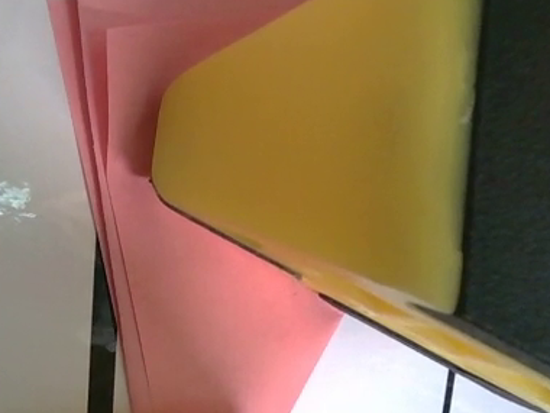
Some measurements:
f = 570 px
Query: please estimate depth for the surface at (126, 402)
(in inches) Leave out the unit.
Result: 3
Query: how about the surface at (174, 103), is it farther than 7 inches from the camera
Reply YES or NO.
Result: NO
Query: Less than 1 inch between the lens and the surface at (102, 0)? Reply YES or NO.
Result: NO
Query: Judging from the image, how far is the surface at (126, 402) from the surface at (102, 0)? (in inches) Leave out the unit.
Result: 2
